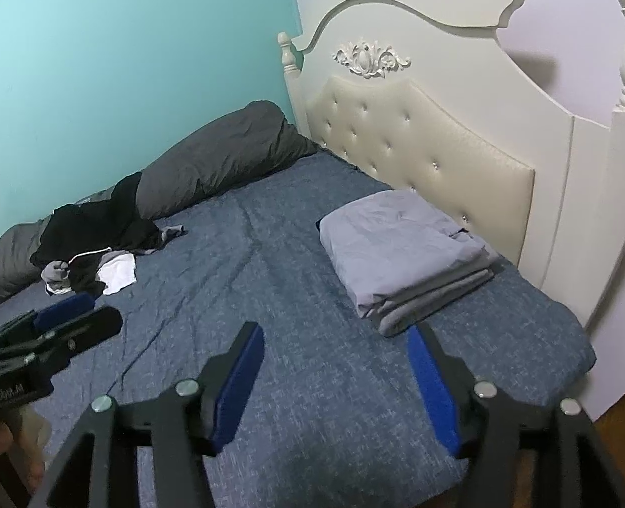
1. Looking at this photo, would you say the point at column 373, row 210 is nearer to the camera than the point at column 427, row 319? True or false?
False.
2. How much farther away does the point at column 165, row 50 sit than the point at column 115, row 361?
Around 38.4 cm.
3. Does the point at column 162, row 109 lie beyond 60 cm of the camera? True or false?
True.
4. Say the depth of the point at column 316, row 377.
Around 48.2 cm.
